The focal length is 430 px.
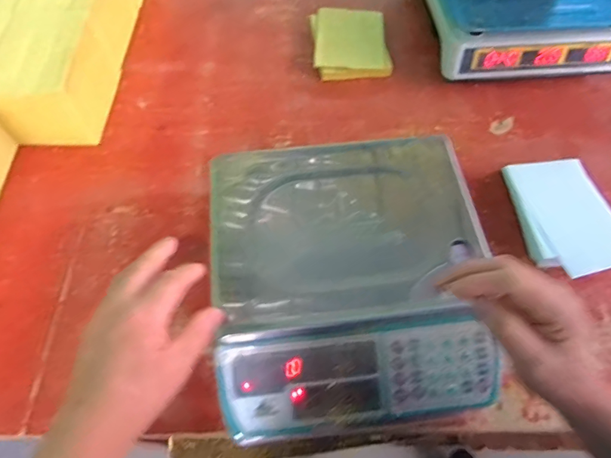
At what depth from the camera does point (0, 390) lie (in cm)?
49.7

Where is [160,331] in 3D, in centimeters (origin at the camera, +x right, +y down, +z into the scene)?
(-10.2, 7.2, 30.6)

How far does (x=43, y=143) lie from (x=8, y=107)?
75 mm

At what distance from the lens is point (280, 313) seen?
46.0cm

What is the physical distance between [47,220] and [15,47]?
0.246m

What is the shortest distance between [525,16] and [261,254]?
0.568 metres

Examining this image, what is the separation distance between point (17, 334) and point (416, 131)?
613 millimetres

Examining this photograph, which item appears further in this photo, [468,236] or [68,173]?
[68,173]

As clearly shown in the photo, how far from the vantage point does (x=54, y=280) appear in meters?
0.561

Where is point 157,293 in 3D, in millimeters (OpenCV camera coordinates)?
(-107, 47, 316)

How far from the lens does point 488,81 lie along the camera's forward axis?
27.34 inches

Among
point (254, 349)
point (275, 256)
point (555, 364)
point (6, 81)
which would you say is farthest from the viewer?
point (6, 81)

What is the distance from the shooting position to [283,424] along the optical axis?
17.44 inches

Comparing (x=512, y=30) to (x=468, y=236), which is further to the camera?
(x=512, y=30)

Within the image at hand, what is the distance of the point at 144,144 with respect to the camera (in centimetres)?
65.7

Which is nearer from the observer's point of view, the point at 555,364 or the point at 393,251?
the point at 555,364

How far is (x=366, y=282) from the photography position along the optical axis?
0.465 meters

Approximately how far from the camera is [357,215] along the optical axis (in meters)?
0.481

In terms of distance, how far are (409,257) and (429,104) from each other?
34.5 cm

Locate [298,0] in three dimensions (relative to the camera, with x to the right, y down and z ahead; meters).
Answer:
(-0.014, -0.436, 0.825)

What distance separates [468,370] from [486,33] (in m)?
0.505

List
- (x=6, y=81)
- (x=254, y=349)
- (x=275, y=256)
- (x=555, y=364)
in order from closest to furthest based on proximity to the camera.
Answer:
1. (x=555, y=364)
2. (x=254, y=349)
3. (x=275, y=256)
4. (x=6, y=81)

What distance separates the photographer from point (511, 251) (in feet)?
1.908
